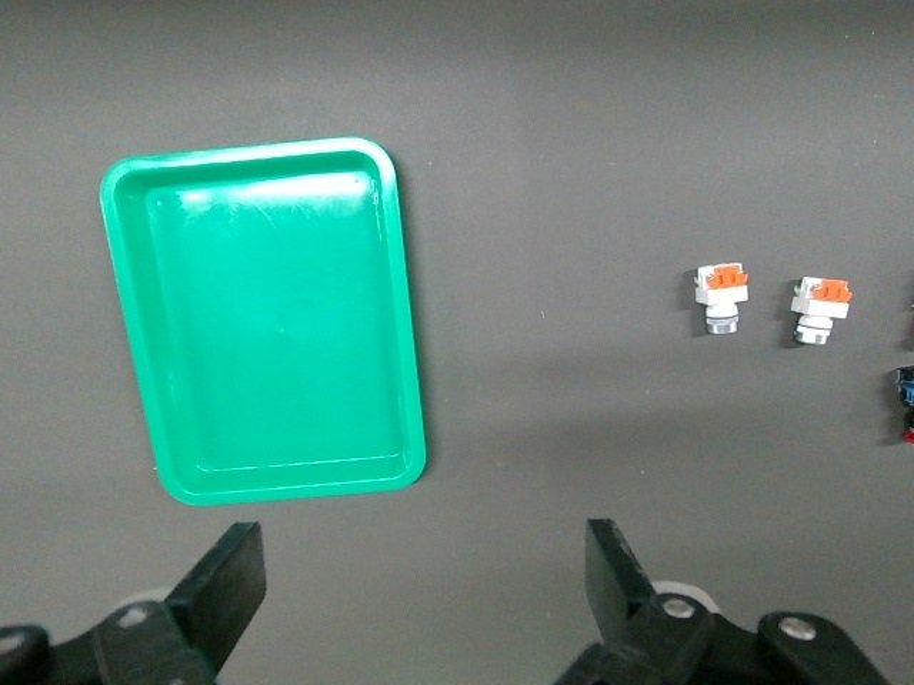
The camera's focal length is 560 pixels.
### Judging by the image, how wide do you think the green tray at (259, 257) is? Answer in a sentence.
The green tray at (259, 257) measures 26.1 centimeters across.

